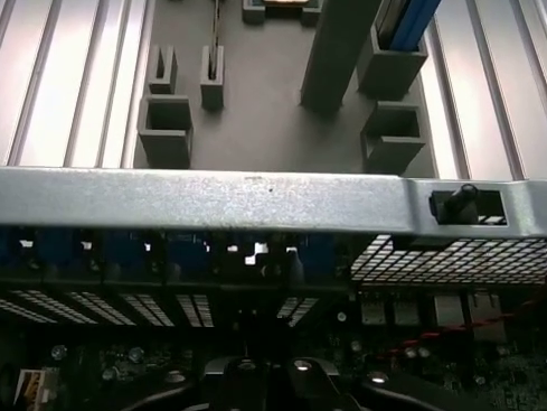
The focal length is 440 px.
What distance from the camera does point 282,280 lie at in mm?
148

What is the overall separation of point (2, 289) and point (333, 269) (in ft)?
0.38

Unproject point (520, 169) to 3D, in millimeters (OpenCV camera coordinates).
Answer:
(177, -26, 328)

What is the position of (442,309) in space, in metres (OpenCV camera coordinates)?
(0.086, 0.053, 0.234)

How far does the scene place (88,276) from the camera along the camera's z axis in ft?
0.47

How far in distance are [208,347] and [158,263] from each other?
113 mm

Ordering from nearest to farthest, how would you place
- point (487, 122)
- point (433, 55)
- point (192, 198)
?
point (192, 198), point (487, 122), point (433, 55)

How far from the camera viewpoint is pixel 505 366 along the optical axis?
252 mm

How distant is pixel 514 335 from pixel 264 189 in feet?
0.70

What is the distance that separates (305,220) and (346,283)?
4.7 cm

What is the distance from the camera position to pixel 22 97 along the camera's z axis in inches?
12.32

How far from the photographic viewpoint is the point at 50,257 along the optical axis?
5.39 inches

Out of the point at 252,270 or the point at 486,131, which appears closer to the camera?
the point at 252,270

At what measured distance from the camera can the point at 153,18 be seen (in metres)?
0.35

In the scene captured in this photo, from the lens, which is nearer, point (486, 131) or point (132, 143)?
point (132, 143)

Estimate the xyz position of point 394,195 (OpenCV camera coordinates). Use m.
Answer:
(0.032, -0.003, 0.118)

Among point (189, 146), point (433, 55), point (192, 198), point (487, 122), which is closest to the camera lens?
point (192, 198)

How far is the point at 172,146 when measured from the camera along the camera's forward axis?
0.27 m

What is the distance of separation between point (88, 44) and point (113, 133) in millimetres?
89

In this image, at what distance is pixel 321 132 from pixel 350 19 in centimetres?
9.0

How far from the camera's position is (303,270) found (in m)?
0.15

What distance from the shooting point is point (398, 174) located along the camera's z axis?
1.032 feet
